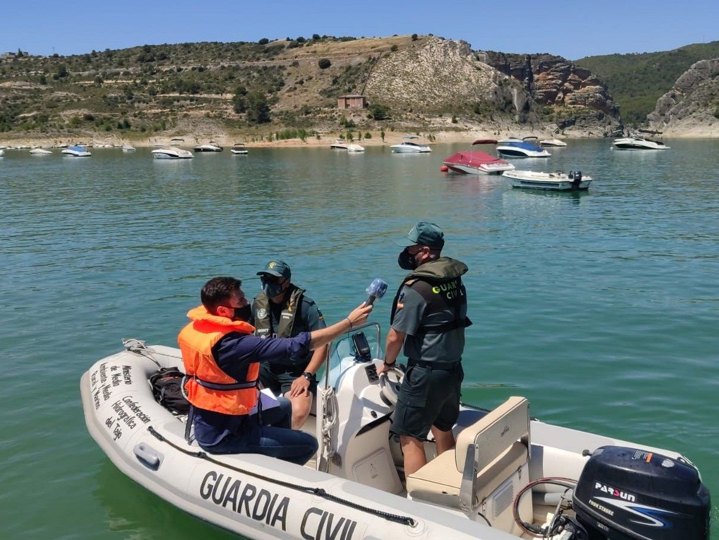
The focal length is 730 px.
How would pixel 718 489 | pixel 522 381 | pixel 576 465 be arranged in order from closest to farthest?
1. pixel 576 465
2. pixel 718 489
3. pixel 522 381

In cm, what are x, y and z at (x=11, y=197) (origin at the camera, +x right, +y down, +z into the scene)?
(-1721, -357, 3643)

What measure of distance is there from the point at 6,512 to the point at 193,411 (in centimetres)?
279

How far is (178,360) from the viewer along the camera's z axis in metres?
9.06

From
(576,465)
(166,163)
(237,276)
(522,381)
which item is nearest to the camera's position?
(576,465)

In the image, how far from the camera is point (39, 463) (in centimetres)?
834

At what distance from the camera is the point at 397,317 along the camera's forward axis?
18.0 feet

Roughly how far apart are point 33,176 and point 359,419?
169ft

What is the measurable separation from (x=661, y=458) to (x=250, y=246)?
17766mm

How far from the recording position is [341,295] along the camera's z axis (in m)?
15.2

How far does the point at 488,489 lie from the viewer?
5.22m

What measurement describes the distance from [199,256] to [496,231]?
980cm

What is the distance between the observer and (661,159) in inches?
2529

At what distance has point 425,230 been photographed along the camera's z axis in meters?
5.59

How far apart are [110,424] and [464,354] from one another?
18.2ft

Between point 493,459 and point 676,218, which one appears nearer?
point 493,459

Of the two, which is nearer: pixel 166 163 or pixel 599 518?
pixel 599 518

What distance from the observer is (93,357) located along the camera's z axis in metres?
11.7

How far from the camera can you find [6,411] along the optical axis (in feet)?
31.8

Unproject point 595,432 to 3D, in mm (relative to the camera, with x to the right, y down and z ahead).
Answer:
(2773, 1914, 8555)

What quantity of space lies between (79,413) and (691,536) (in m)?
7.72

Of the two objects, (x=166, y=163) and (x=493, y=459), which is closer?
(x=493, y=459)

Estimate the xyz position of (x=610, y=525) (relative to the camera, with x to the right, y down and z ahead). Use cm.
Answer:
(157, 160, 456)
